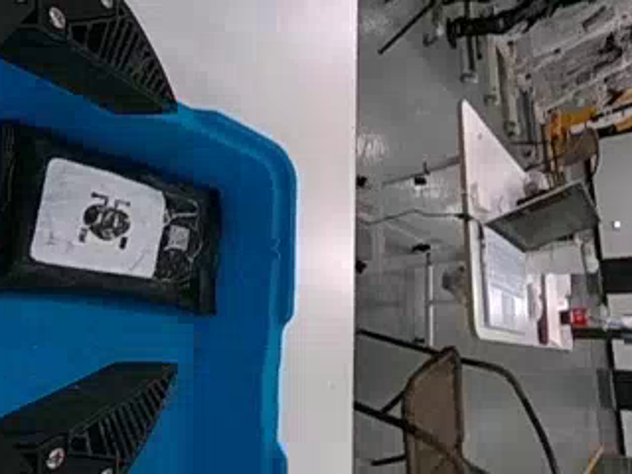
distance camera to the spot at pixel (275, 289) = 0.282 metres
the black packet at (107, 218) depth from viewpoint = 0.243 metres
depth of the spot at pixel (131, 208) = 0.254 metres
the spot at pixel (257, 403) depth = 0.264 metres
distance camera to the spot at pixel (518, 95) = 4.388 metres
the spot at pixel (141, 208) → the black packet at (107, 218) length = 0.021 metres
